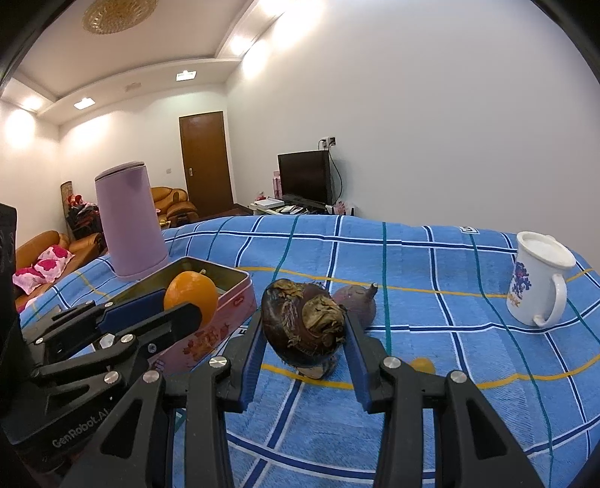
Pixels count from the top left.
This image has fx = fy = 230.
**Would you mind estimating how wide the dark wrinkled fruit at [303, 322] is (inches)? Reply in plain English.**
Somewhere near 1.4 in.

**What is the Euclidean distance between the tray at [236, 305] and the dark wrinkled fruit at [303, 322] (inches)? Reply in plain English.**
Best guess: 6.7 in.

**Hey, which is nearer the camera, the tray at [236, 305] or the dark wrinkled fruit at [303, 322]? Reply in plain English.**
The dark wrinkled fruit is closer.

